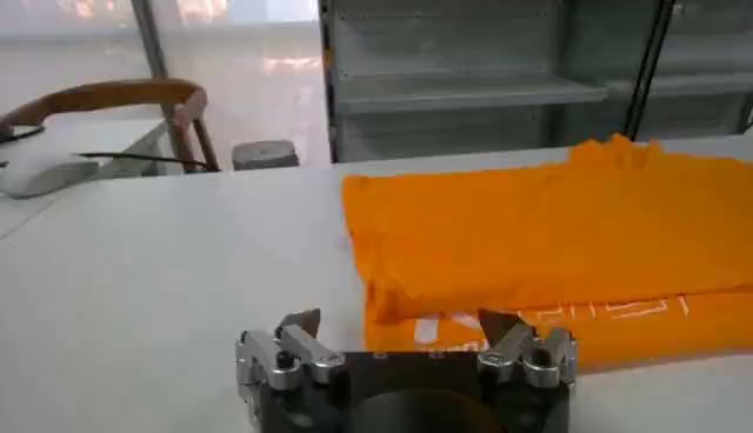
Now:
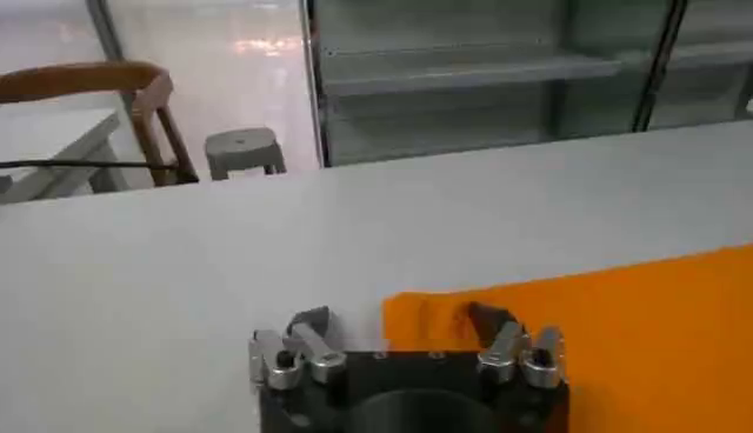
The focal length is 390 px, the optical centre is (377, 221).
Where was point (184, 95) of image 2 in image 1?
[218, 109]
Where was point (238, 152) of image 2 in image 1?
[260, 160]
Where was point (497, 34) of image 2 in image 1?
[498, 62]
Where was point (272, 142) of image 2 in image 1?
[291, 153]
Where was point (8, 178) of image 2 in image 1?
[94, 164]
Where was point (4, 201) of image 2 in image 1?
[92, 180]
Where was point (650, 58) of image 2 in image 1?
[632, 87]
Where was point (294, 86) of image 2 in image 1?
[314, 104]
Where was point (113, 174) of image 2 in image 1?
[159, 169]
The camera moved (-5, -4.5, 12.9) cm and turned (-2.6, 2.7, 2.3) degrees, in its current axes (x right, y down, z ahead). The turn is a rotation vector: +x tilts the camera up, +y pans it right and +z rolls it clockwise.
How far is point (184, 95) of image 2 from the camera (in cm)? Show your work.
Match in image 1: (218, 109)
Lens distortion: small
With the camera's turn undone = (218, 109) rotated by (2.6, -2.7, -2.3) degrees = (189, 94)
Disparity in x = 189 - 184 = 5 px, too small to triangulate
Depth ≈ 152.4 cm
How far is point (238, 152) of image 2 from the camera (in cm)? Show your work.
Match in image 1: (260, 160)
Lens distortion: small
With the camera's turn undone = (260, 160) rotated by (2.6, -2.7, -2.3) degrees = (236, 146)
Disparity in y = 146 - 152 = -6 px, too small to triangulate
Depth ≈ 132.1 cm
